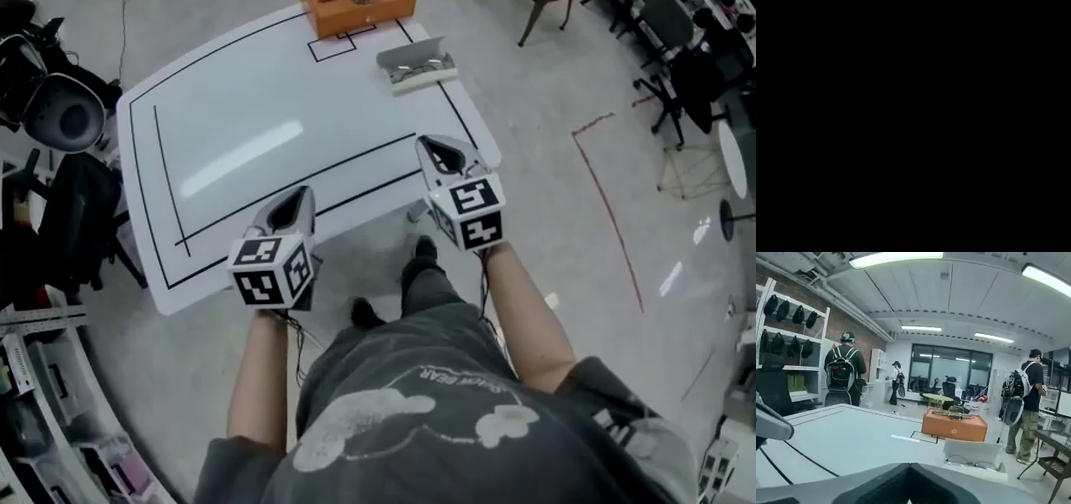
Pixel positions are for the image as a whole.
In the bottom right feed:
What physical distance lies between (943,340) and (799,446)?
17.334 ft

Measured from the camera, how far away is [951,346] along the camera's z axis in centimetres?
495.2

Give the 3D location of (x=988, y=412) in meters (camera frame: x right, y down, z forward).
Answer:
(3.028, 1.292, 4.497)

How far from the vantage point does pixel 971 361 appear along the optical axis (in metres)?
4.826

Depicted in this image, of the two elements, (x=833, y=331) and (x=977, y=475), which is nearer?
(x=977, y=475)

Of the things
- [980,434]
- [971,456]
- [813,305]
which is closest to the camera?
[971,456]

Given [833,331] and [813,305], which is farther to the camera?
[833,331]

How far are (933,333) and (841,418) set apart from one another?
4.973 meters

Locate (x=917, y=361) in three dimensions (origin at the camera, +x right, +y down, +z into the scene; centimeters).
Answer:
(15.2, -68.4, 516.7)

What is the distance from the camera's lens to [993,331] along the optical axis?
3.717 meters

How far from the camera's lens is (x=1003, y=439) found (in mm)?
2198

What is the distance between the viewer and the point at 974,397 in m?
4.813

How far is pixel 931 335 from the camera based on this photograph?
5.090m

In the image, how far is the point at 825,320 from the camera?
172.9 centimetres

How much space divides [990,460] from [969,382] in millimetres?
4986

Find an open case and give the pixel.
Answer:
[976,457]

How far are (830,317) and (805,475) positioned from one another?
11.019ft

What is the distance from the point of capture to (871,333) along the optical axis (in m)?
4.354
